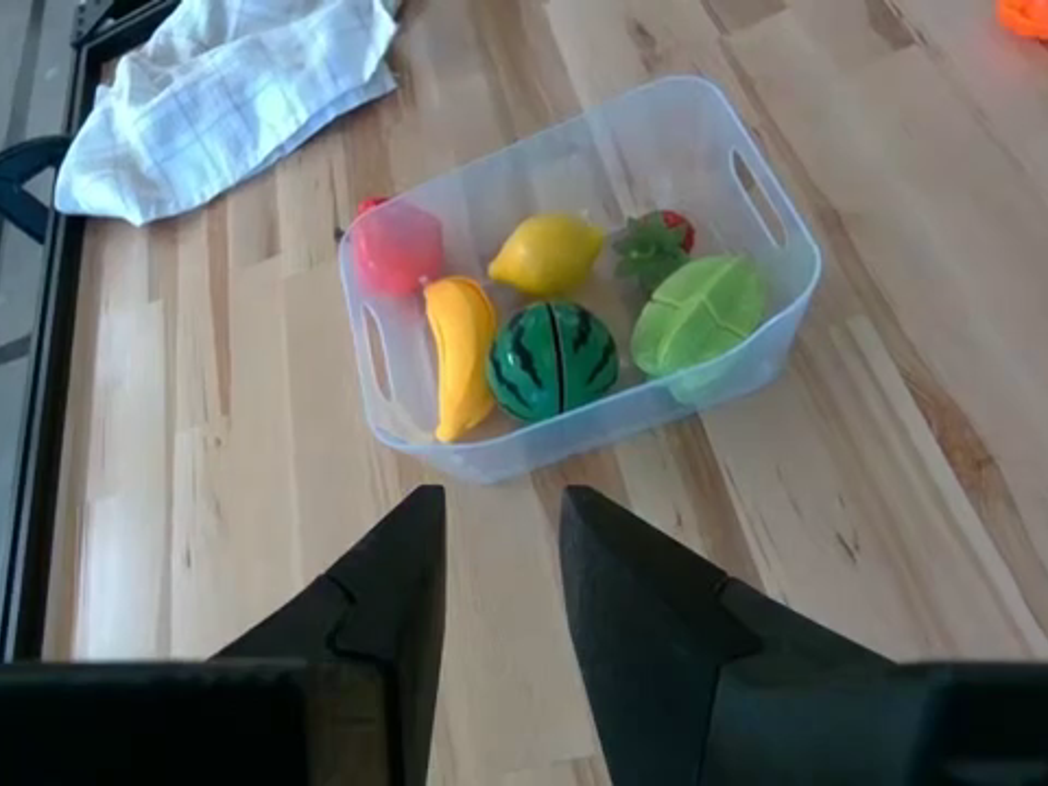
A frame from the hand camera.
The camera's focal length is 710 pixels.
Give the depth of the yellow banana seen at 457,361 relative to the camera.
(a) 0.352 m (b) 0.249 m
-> (a) 0.352 m
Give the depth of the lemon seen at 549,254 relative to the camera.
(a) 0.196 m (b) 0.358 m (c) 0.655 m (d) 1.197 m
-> (b) 0.358 m
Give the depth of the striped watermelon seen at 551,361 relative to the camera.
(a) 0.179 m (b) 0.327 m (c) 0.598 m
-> (b) 0.327 m
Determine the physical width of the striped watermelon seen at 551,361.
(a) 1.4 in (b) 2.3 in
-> (b) 2.3 in
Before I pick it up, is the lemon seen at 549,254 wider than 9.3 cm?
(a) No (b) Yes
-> (a) No
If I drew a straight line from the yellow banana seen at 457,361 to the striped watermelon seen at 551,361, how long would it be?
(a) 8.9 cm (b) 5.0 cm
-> (b) 5.0 cm
